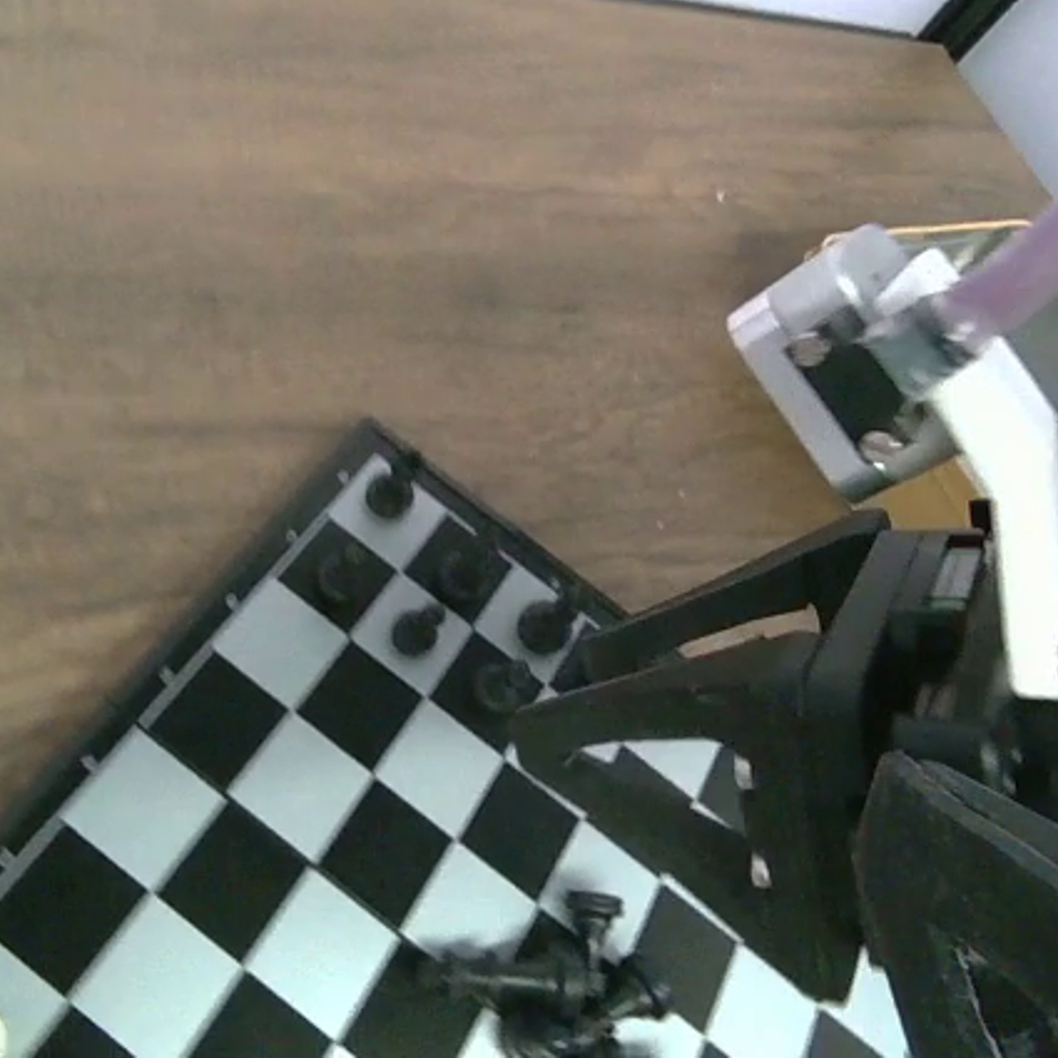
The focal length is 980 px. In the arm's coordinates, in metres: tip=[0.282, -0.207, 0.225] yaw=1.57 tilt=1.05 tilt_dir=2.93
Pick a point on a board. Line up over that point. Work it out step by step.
Board: pixel (299, 810)
Where the gripper would land: (165, 996)
Offset right in the picture ≈ 0.033 m
Offset up in the picture ≈ 0.049 m
Picture right, in the arm's axes = (cos(yaw), sin(yaw)) = (cos(1.57), sin(1.57)) = (0.001, 1.000)
Picture up, in the arm's axes = (-sin(yaw), cos(yaw)) = (-1.000, 0.001)
Move = offset right · picture right + offset up · picture up = 0.033 · (0.001, 1.000) + 0.049 · (-1.000, 0.001) = (-0.049, 0.033) m
Goal = tip + move = (0.282, -0.207) + (-0.049, 0.033) = (0.233, -0.174) m
Distance to move = √((-0.049)² + 0.033²) = 0.059 m
Lined up to begin with (within 0.02 m)? 0.059 ≥ 0.02, so no
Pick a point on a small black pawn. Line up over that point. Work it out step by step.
Small black pawn: pixel (387, 496)
Where the gripper would land: (165, 996)
Offset right in the picture ≈ 0.057 m
Offset up in the picture ≈ 0.156 m
Picture right, in the arm's axes = (cos(yaw), sin(yaw)) = (cos(1.57), sin(1.57)) = (0.001, 1.000)
Picture up, in the arm's axes = (-sin(yaw), cos(yaw)) = (-1.000, 0.001)
Move = offset right · picture right + offset up · picture up = 0.057 · (0.001, 1.000) + 0.156 · (-1.000, 0.001) = (-0.156, 0.057) m
Goal = tip + move = (0.282, -0.207) + (-0.156, 0.057) = (0.126, -0.150) m
Distance to move = √((-0.156)² + 0.057²) = 0.166 m
Lined up to begin with (within 0.02 m)? 0.166 ≥ 0.02, so no
